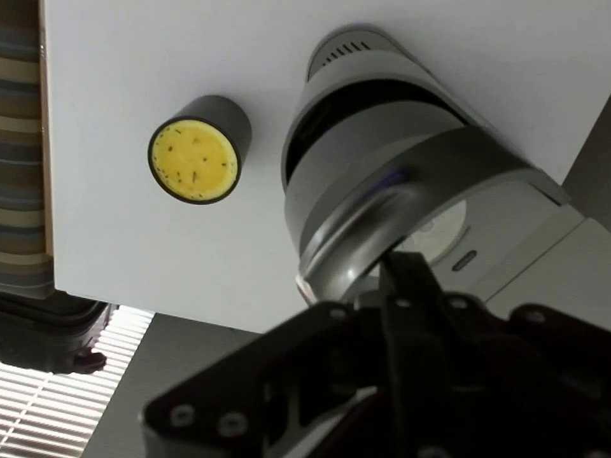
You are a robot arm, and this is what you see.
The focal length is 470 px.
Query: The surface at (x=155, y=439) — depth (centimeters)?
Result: About 7.9 centimeters
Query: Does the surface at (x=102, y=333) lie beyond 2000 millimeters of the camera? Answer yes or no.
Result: No
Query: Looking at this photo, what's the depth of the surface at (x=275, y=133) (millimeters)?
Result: About 544 millimeters
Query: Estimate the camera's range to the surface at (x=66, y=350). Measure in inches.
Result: About 40.2 inches
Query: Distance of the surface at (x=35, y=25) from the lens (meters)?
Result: About 0.559 meters
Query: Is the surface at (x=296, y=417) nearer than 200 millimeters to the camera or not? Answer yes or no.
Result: Yes
